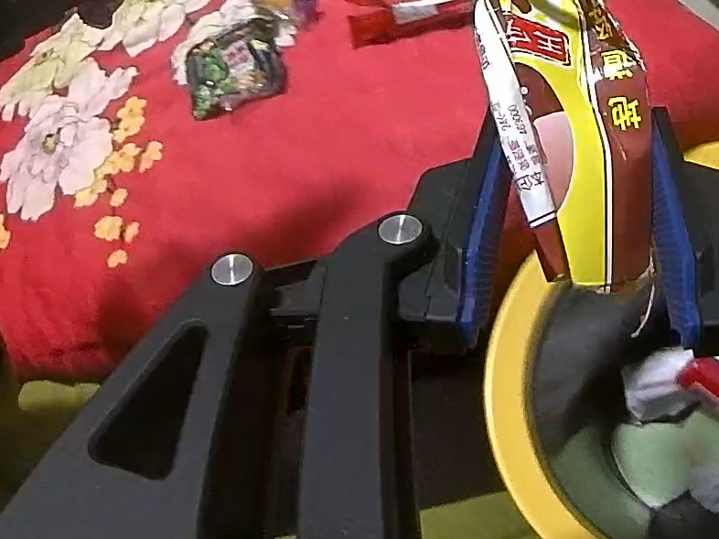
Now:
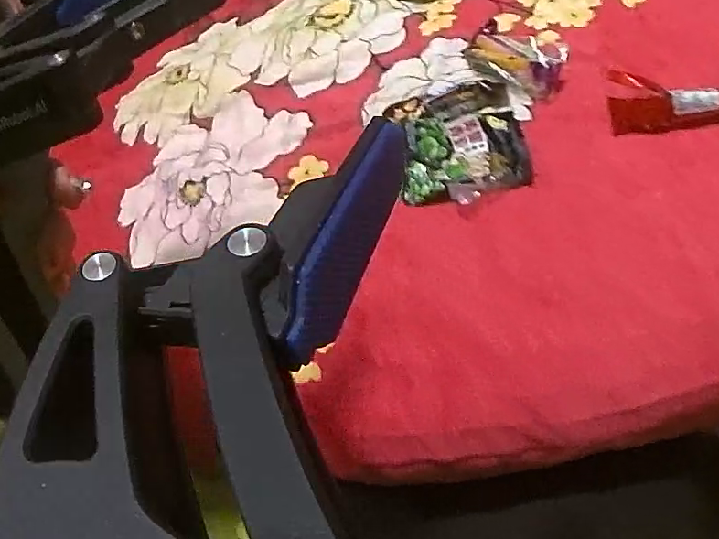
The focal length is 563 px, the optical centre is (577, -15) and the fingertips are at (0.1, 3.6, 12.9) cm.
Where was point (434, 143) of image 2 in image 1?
[215, 68]
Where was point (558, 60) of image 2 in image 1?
out of view
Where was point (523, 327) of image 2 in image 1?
[265, 203]
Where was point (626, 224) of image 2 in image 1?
[351, 115]
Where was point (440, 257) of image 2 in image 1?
[214, 157]
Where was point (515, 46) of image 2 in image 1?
out of view
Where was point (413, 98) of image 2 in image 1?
[207, 39]
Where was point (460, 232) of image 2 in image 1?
[230, 136]
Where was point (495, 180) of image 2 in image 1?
[256, 91]
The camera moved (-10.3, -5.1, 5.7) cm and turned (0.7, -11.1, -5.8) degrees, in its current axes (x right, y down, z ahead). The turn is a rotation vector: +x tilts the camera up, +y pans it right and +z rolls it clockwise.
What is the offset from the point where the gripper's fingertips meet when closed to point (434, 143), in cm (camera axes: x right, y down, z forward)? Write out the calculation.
Same point in image 1: (215, 68)
Lens distortion: significant, but it mostly cancels in the depth
Without the rotation = (215, 68) rotated by (-0.7, 11.1, 5.8) degrees = (347, 38)
Parallax in y = 38 - 143 = -105 px
Pixels from centre = 38 - (-15) = 53 px
Depth = (focal length * move down - pixels from centre * move ahead) / parallax = (563 * (-5.1) - 53 * 5.7) / (-105) = (-2871.3 - 302.1) / (-105) = -3173.4 / (-105) = 30.2 cm
Right of the camera: about -8.1 cm
Down from the camera: about 8.9 cm
Offset = (right, down, depth) - fingertips = (-8.1, 8.9, 30.2) - (0.1, 3.6, 12.9) = (-8.2, 5.3, 17.3) cm
Between the fingers? no
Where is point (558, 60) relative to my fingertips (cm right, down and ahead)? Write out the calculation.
Same point in image 1: out of view, so can't triangulate
Estimated depth: about 34.9 cm
Right of the camera = (x - centre x) * depth / focal length = (558 - 577) * 34.9 / 563 = -1.2 cm
Down from the camera = (y - centre y) * depth / focal length = (60 - (-15)) * 34.9 / 563 = 4.6 cm
Offset = (right, down, depth) - fingertips = (-1.2, 4.6, 34.9) - (0.1, 3.6, 12.9) = (-1.3, 1.0, 22.0) cm
Between the fingers? no
